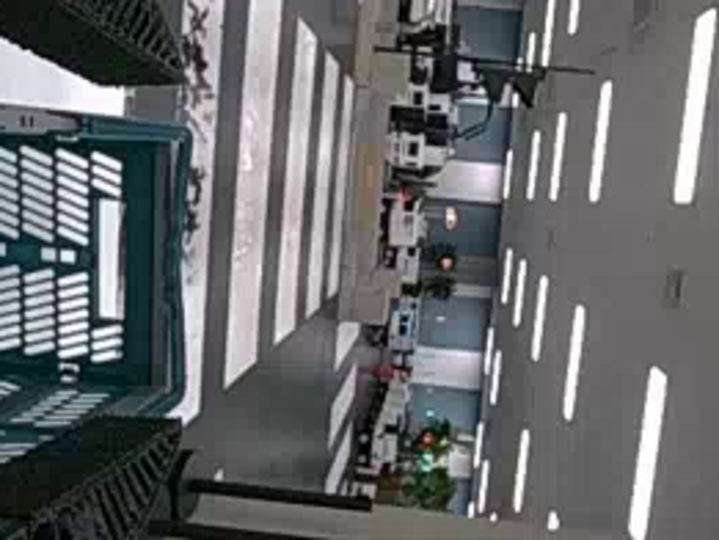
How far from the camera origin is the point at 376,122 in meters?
7.36

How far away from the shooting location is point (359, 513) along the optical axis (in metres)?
3.08

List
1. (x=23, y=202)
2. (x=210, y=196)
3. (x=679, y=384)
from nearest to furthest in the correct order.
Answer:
(x=23, y=202) < (x=210, y=196) < (x=679, y=384)

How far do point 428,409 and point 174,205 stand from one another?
14348mm

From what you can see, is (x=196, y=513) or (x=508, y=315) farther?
(x=508, y=315)

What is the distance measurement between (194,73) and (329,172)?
2996mm

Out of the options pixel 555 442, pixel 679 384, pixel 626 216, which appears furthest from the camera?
pixel 555 442

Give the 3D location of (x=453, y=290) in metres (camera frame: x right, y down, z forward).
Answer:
(2.189, 0.475, 13.778)

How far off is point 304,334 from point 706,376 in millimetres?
3102

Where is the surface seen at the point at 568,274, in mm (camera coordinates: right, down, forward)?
(2548, 50, 7102)

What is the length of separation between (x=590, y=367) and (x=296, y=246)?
3.28 meters

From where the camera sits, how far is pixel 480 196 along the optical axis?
13.40 m

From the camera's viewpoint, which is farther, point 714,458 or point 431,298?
point 431,298

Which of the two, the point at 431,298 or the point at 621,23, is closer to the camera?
the point at 621,23

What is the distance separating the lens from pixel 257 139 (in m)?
3.36

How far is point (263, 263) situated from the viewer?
12.295ft

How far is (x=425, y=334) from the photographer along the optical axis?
14.16 m

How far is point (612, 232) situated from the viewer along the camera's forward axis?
5485 millimetres

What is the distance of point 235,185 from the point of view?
313.2 cm

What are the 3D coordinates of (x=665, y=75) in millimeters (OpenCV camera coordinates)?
(2402, -1528, 4466)

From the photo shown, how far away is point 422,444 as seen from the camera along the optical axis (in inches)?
421.36

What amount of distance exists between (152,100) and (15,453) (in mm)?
2034

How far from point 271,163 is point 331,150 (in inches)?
72.99
